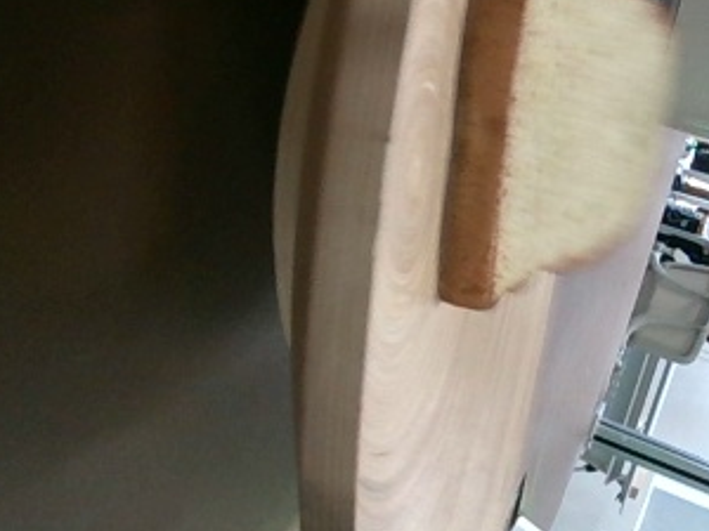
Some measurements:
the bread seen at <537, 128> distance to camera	8.2 inches.
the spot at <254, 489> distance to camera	11.7 inches.
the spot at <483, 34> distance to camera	7.7 inches.
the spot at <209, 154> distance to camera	8.2 inches.
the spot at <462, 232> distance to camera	8.2 inches.
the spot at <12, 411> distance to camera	6.9 inches.
